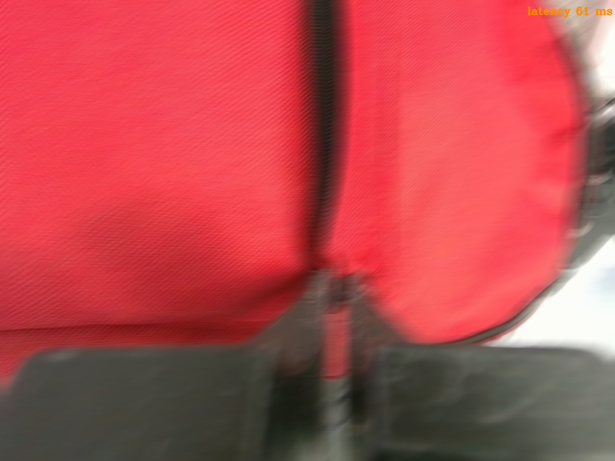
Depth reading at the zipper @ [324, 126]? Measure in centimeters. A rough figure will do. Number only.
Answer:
15
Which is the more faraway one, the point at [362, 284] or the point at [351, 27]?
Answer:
point at [351, 27]
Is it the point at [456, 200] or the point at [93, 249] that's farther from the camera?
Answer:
point at [456, 200]
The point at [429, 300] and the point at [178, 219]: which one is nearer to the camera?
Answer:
point at [178, 219]
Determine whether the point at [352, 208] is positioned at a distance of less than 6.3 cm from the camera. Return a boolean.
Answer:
false
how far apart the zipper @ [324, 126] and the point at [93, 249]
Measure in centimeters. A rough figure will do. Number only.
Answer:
8
